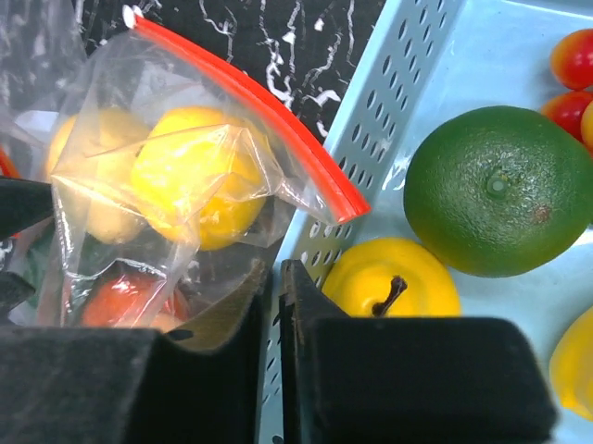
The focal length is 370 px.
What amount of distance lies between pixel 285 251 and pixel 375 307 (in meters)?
0.050

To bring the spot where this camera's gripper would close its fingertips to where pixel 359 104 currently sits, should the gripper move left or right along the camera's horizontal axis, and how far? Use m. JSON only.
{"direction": "right", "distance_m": 0.034}

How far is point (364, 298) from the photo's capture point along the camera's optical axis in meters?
0.167

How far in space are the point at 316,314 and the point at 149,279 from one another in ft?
0.435

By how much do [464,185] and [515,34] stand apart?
0.110 meters

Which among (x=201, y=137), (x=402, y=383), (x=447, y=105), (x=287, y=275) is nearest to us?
(x=402, y=383)

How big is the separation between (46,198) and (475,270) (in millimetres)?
229

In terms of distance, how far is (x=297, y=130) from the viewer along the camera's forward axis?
15.1 cm

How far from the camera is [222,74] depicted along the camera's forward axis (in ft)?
0.612

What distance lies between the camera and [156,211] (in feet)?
0.602

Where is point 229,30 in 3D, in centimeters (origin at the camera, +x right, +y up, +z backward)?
(-4.8, 13.9, -25.6)

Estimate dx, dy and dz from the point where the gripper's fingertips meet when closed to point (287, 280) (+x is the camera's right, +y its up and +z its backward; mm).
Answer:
(5, -1, 29)

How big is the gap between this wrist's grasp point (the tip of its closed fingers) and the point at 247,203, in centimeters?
5.3

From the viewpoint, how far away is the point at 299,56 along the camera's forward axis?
9.32 inches

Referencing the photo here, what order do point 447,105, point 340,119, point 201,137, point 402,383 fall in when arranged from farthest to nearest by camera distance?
1. point 447,105
2. point 201,137
3. point 340,119
4. point 402,383

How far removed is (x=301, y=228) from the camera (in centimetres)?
14.6

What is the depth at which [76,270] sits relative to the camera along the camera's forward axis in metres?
0.190

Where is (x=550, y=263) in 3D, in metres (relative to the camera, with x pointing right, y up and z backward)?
(0.130, -0.019, -0.185)

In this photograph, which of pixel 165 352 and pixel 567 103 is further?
pixel 567 103

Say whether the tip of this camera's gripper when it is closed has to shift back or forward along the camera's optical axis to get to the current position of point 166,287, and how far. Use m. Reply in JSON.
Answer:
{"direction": "forward", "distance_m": 0.039}

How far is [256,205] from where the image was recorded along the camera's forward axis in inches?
7.64

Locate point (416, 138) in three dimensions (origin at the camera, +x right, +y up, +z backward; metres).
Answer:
(0.069, 0.050, -0.210)

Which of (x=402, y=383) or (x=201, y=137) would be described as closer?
(x=402, y=383)

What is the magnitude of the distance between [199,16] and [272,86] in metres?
0.085

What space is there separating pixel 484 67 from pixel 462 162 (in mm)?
88

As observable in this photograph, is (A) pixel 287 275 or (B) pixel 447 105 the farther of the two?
(B) pixel 447 105

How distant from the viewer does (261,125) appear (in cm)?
16.7
